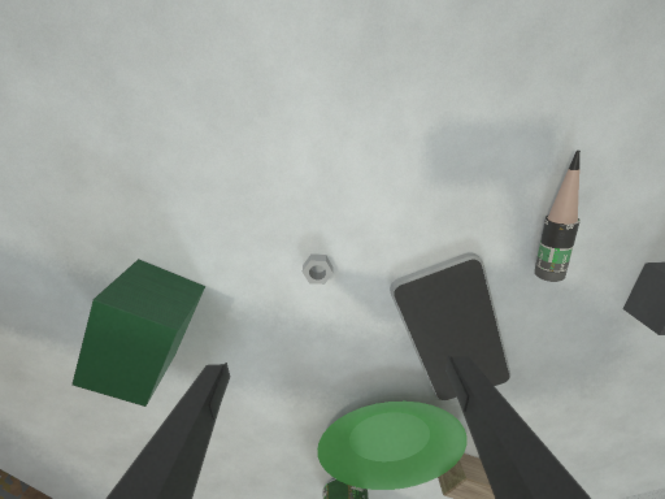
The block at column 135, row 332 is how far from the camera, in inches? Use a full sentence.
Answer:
Looking through the camera, the block at column 135, row 332 is about 7.4 inches away.
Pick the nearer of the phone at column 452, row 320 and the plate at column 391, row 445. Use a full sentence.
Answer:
In the depth comparison of the phone at column 452, row 320 and the plate at column 391, row 445, the closer one is the phone.
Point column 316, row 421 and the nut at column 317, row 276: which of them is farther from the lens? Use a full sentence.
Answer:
Between the nut at column 317, row 276 and point column 316, row 421, the one that lies farther from the camera is point column 316, row 421.
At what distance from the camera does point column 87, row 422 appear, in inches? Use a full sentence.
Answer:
In this image, the depth of point column 87, row 422 is roughly 12.0 inches.
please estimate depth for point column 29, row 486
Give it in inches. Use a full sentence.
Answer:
In this image, the depth of point column 29, row 486 is roughly 14.0 inches.
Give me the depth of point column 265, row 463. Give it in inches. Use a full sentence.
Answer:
The depth at point column 265, row 463 is 13.5 inches.
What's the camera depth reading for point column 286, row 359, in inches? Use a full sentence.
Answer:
The photo places point column 286, row 359 at a depth of 10.6 inches.
